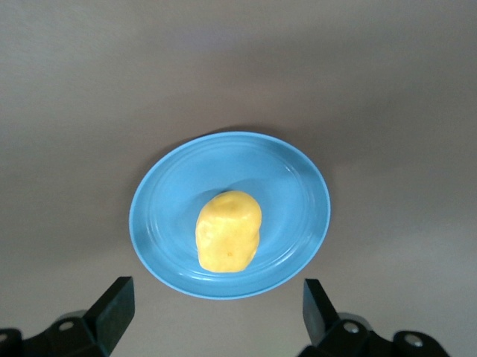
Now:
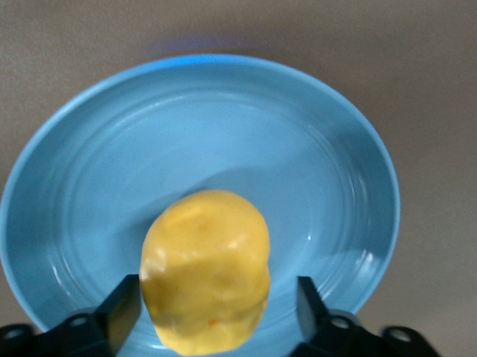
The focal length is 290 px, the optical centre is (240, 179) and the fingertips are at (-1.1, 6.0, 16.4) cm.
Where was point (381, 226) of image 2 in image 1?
[321, 220]
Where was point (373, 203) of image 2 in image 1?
[317, 207]
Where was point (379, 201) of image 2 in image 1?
[321, 205]
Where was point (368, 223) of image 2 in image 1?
[315, 217]
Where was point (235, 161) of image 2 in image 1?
[247, 176]
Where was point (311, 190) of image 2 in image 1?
[286, 195]
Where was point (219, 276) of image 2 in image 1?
[236, 231]
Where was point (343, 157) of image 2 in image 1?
[303, 180]
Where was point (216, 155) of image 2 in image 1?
[239, 172]
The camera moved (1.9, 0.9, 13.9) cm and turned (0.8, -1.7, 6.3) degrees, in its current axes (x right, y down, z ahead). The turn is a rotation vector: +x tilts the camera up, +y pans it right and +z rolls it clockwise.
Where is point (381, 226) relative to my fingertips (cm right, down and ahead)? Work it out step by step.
Same point in image 1: (321, 220)
Lens distortion: small
Corrected for the turn = (321, 220) rotated by (-0.8, 1.7, -6.3) degrees = (335, 215)
Disparity in x = 335 - 381 = -46 px
Pixels from centre = 335 - 240 = 95 px
Depth = (focal length × move right - pixels from centre × move ahead) / disparity = (290 × 1.9 - 95 × 13.9) / (-46) = (551 - 1320.5) / (-46) = -769.5 / (-46) = 16.7 cm
Right of the camera = (x - centre x) × depth / focal length = (381 - 240) × 16.7 / 290 = 8.1 cm
Down from the camera = (y - centre y) × depth / focal length = (226 - 179) × 16.7 / 290 = 2.7 cm
From the fingertips = (right, down, depth) - fingertips = (8.1, 2.7, 16.7) - (-1.1, 6.0, 16.4) = (9.2, -3.3, 0.3) cm
Is that point where the fingertips would close? no
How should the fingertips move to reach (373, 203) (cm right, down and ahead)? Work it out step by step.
Same point in image 1: (317, 207)
Lens distortion: small
Corrected for the turn = (317, 207) rotated by (-0.8, 1.7, -6.3) degrees = (329, 202)
Disparity in x = 329 - 373 = -44 px
Pixels from centre = 329 - 240 = 89 px
Depth = (focal length × move right - pixels from centre × move ahead) / disparity = (290 × 1.9 - 89 × 13.9) / (-44) = (551 - 1237.1) / (-44) = -686.1 / (-44) = 15.6 cm
Right of the camera = (x - centre x) × depth / focal length = (373 - 240) × 15.6 / 290 = 7.2 cm
Down from the camera = (y - centre y) × depth / focal length = (203 - 179) × 15.6 / 290 = 1.3 cm
From the fingertips = (right, down, depth) - fingertips = (7.2, 1.3, 15.6) - (-1.1, 6.0, 16.4) = (8.3, -4.7, -0.8) cm
Is that point where the fingertips would close? no
